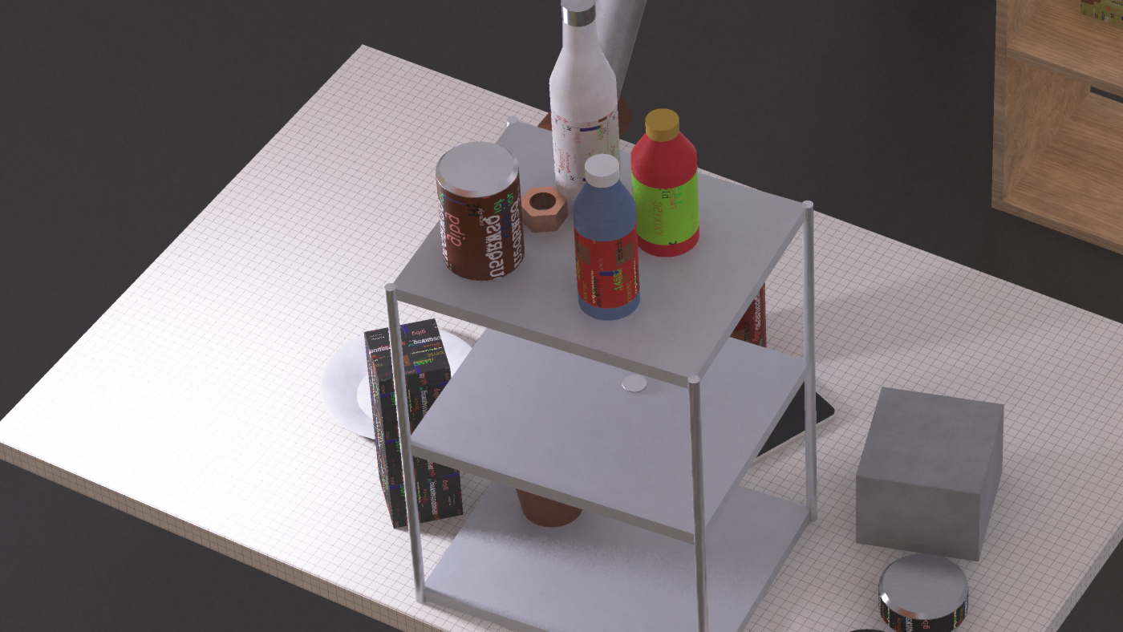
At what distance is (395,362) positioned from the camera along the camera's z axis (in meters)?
4.203

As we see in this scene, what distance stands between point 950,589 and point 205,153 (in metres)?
2.011

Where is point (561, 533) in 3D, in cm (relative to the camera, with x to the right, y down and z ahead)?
(0.0, 21.1, 446.4)

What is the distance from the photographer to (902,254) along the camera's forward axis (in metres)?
4.749

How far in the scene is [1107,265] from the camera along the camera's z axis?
5.884 meters

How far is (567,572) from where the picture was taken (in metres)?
4.426

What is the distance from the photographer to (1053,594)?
4395 mm

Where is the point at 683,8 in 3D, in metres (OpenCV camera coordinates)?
(0.167, -0.420, 6.294)

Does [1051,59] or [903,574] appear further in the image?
[1051,59]

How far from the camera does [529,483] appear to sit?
423.9cm

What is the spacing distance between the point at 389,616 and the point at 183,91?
1.909 meters

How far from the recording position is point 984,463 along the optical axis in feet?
14.414

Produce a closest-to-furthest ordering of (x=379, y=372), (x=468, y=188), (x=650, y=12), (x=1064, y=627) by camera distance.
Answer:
(x=468, y=188) → (x=379, y=372) → (x=1064, y=627) → (x=650, y=12)

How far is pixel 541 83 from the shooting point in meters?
6.194

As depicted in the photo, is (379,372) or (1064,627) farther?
(1064,627)

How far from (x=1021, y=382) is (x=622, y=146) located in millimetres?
546

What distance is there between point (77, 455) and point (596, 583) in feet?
1.831

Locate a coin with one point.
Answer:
[634, 383]
